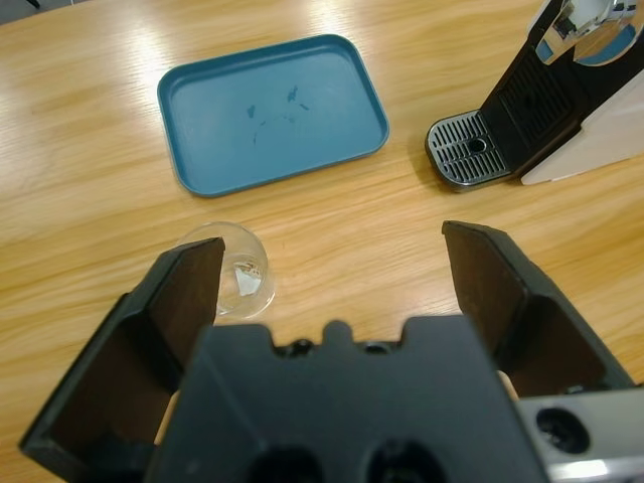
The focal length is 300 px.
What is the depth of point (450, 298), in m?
0.305
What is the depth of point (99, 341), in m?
0.066
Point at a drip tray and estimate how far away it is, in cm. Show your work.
Position in the image: (464, 155)
Opposite edges: (446, 118), (480, 184)
Span in pixels = √((480 - 446)² + (184 - 118)²) = 74 px
Actual span ≈ 8.4 cm
Depth = focal length · actual span / span in pixels = 300 · 8.4 / 74 = 34.1 cm
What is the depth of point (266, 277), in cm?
29.9
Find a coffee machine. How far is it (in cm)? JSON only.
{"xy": [561, 116], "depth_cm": 24.6}
